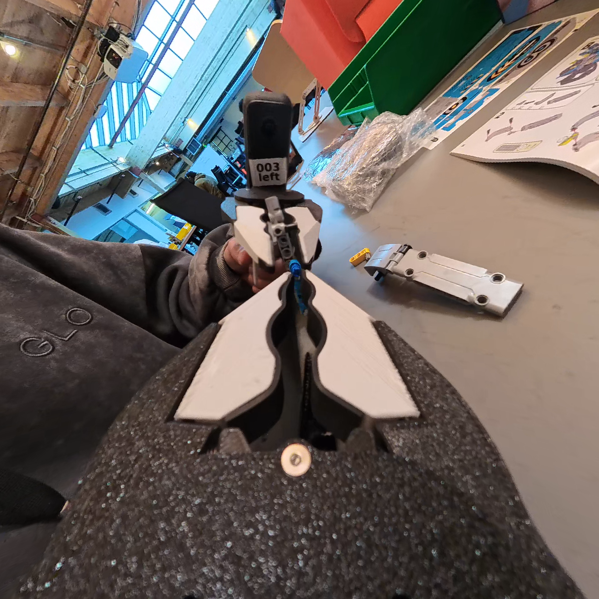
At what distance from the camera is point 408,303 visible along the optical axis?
20.1 centimetres

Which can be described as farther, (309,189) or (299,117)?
(299,117)

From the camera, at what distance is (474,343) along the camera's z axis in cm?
15.0

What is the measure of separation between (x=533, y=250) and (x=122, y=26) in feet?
18.607

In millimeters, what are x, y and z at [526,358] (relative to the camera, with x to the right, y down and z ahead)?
(116, 30, 128)

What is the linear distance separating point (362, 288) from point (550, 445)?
0.551 feet

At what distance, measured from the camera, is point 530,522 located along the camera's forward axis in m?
0.046

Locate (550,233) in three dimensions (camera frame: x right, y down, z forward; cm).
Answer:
(15.4, -4.1, 15.5)

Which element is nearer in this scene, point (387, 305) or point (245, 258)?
point (387, 305)

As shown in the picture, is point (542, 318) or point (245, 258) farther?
point (245, 258)

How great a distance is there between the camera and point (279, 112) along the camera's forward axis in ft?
0.739

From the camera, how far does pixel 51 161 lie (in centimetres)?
398.4

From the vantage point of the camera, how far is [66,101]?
3.816m

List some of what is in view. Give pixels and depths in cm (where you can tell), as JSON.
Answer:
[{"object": "green bin", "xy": [405, 65], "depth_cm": 37.9}, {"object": "grey hinged panel", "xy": [444, 279], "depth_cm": 16.8}, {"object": "small blue pin", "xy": [295, 270]}, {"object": "plastic bag", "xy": [366, 158], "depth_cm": 32.1}, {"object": "beam", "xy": [281, 226], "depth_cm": 16.2}, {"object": "grey table", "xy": [486, 372], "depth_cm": 13.7}]

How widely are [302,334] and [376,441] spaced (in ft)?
0.708

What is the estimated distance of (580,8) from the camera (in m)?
0.258

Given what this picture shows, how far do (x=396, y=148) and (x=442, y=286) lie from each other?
235 millimetres

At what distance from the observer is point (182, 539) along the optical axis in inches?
1.63
